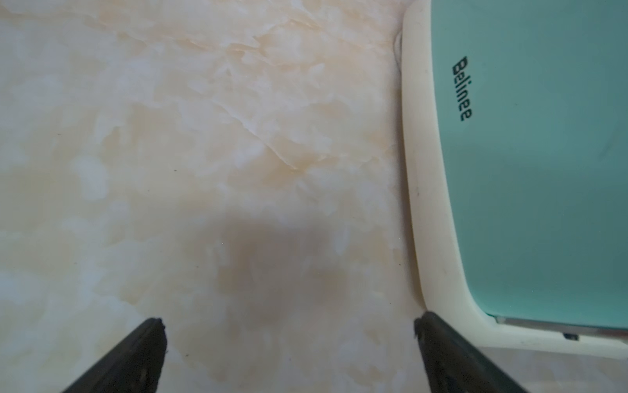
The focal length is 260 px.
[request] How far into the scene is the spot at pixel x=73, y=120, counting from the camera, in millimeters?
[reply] 141
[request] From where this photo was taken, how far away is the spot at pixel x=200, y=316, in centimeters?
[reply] 14.1
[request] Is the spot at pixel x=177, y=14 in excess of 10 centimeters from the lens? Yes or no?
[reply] Yes
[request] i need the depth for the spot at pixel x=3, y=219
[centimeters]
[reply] 11.9
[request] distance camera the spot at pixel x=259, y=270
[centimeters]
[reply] 16.0
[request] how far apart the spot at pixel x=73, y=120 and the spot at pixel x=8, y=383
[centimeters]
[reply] 12.3
